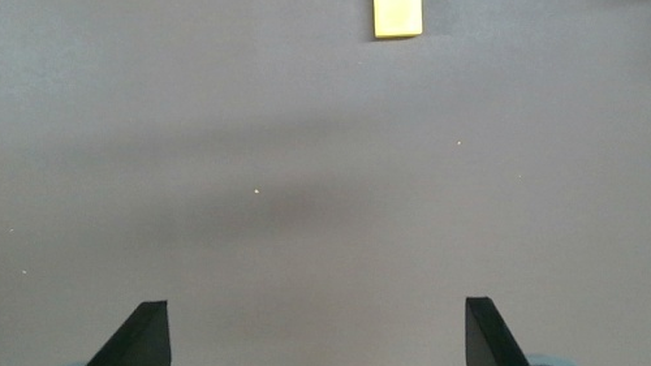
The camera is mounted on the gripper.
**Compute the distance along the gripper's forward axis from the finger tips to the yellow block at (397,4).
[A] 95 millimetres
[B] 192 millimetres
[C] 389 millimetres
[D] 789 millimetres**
[C]

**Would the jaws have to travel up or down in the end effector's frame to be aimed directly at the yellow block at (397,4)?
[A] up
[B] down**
[A]

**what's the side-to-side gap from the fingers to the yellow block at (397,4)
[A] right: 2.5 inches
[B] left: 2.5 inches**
[A]

